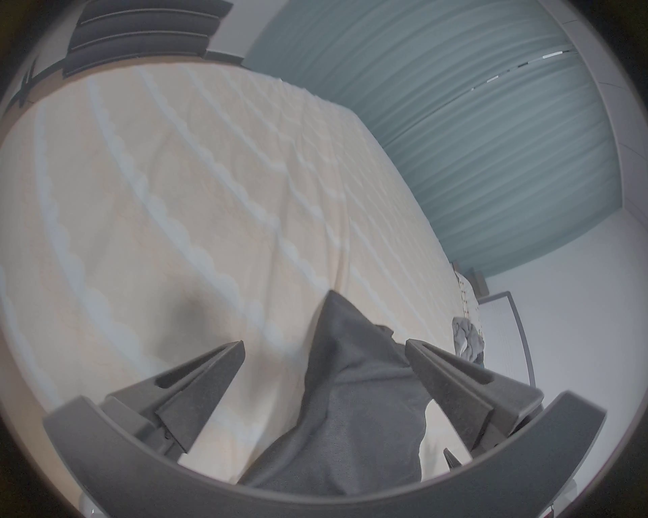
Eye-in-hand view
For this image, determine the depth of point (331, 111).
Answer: Around 526 millimeters.
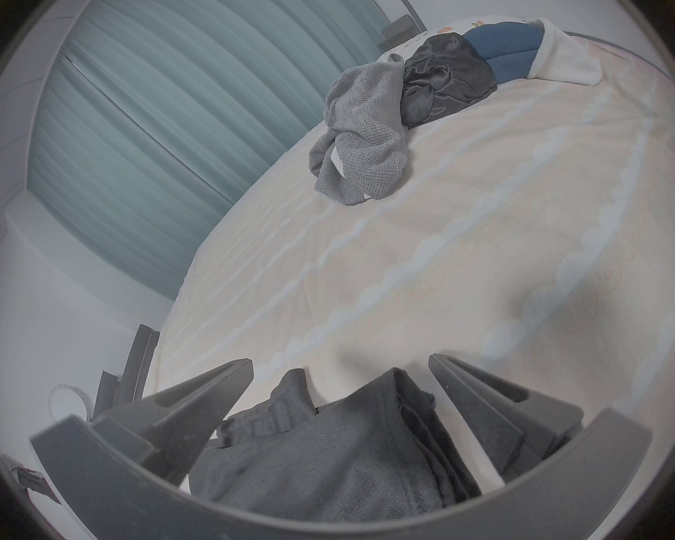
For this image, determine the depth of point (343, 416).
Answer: Around 93 millimeters.
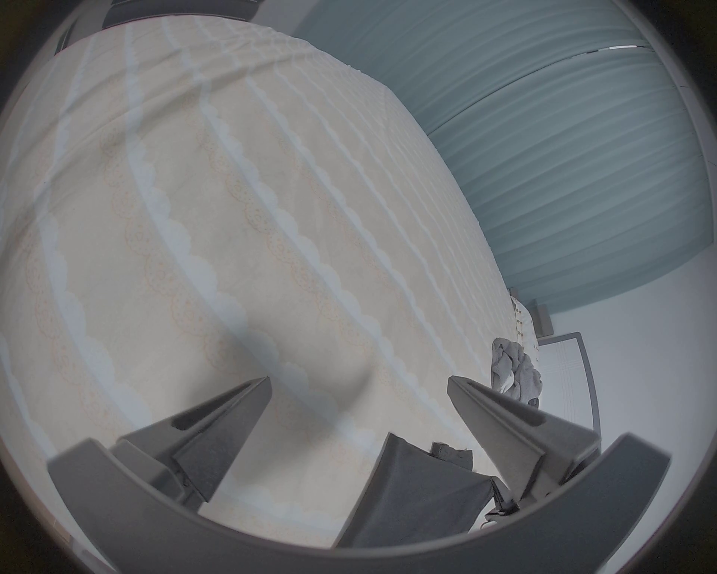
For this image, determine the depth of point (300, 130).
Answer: Around 188 millimeters.
